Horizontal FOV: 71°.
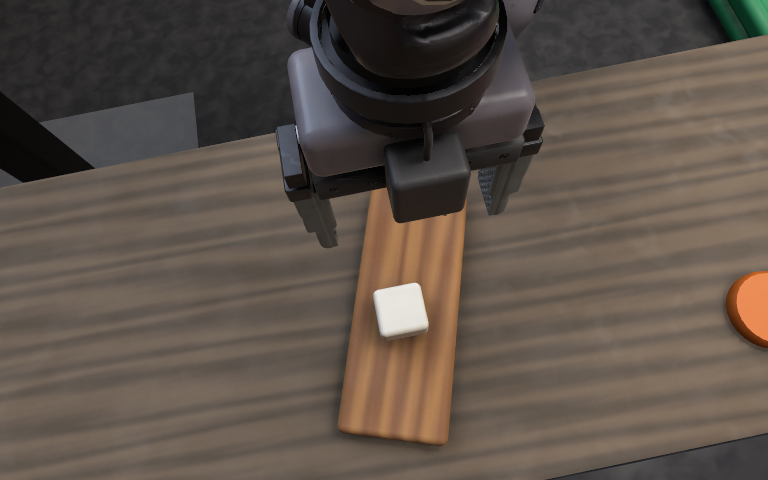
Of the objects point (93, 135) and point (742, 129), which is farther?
point (93, 135)

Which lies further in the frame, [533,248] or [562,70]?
[562,70]

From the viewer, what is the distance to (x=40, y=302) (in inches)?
19.70

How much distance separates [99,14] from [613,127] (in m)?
1.62

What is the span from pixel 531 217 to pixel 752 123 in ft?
0.78

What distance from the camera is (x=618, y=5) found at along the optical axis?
1520mm

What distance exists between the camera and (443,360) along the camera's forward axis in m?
0.45

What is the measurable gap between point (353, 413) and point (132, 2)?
1624 millimetres

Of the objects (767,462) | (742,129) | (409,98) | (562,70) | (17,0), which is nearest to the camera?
(409,98)

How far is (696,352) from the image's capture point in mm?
456

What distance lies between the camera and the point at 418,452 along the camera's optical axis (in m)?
0.44

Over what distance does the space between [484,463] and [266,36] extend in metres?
1.41

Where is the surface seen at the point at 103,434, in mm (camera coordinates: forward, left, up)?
(459, 238, -165)

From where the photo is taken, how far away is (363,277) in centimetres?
47.4

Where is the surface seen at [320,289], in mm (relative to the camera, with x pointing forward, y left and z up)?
(491, 58, -45)

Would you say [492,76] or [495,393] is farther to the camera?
[495,393]

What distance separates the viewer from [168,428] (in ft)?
1.50

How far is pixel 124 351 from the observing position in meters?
0.48

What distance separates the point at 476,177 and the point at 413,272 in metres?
0.12

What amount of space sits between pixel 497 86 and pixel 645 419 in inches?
13.83

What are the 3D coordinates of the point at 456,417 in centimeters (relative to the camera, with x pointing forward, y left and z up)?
(44.9, -6.0, -14.7)

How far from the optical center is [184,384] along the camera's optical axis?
0.47 meters

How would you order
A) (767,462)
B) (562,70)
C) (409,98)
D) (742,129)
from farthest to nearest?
(562,70) → (742,129) → (767,462) → (409,98)
